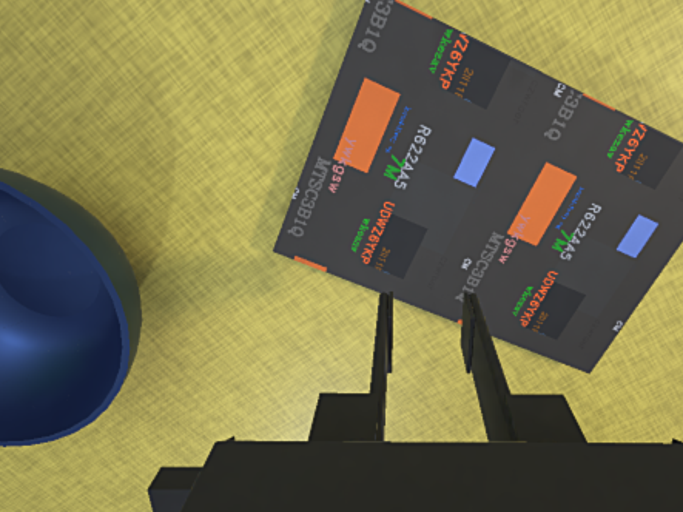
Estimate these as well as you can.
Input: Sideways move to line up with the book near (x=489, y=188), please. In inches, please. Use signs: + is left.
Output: -1.2
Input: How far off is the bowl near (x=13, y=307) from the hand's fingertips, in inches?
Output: 8.5
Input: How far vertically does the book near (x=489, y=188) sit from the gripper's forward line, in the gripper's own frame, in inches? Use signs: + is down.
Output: -1.2
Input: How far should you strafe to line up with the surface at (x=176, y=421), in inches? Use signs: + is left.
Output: 5.5
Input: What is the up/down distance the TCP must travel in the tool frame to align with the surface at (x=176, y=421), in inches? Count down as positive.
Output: 4.3
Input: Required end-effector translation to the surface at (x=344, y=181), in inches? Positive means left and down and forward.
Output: (1.3, -1.4, 2.3)
